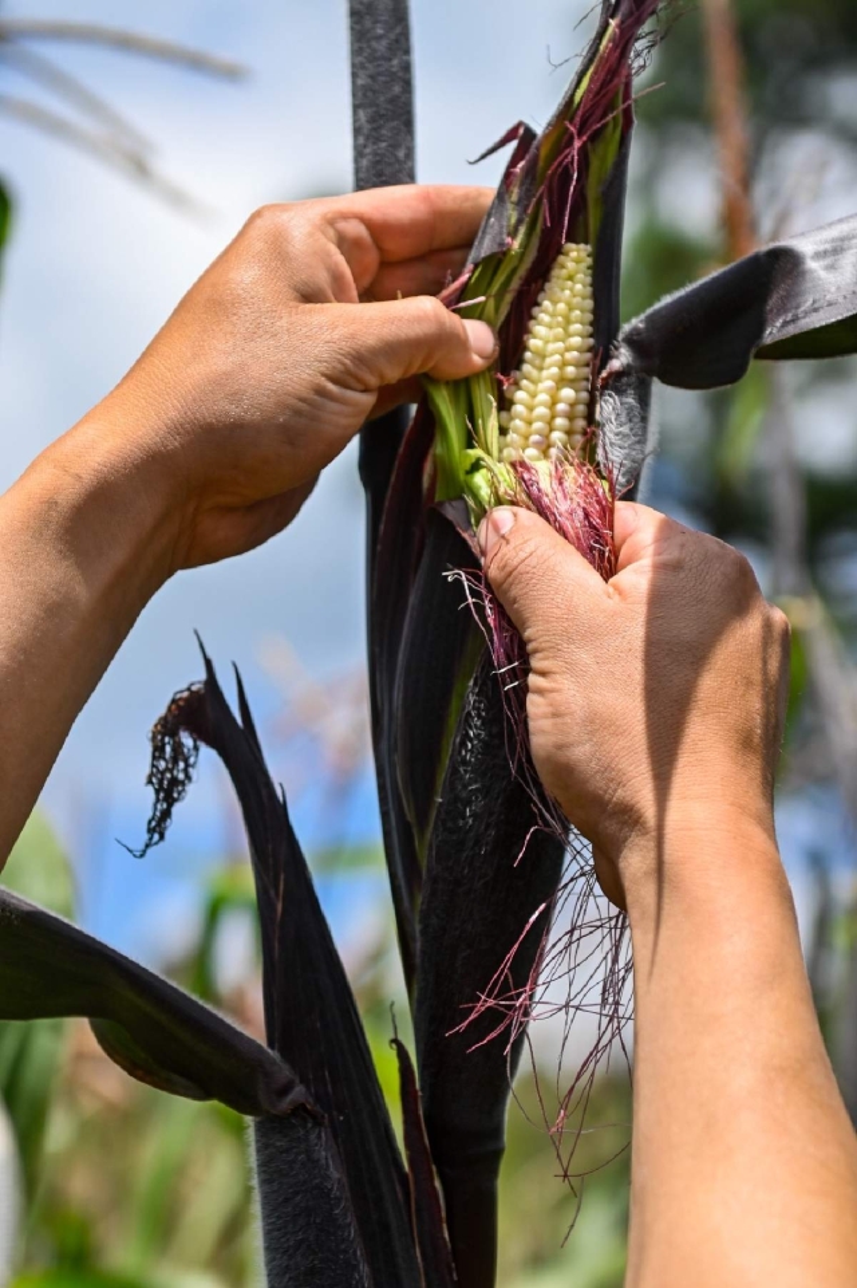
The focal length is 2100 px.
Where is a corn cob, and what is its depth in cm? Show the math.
Position in the image: (553, 366)
Endpoints: (534, 463), (580, 245)
Apparent size = √((580 − 534)² + (463 − 245)²) = 223 px
Actual size ≈ 8.5 cm
Depth = focal length × actual size / apparent size = 2100 × 8.5 / 223 = 80.0 cm
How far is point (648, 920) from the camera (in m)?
0.638
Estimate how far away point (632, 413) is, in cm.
79.6
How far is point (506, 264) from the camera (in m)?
0.820
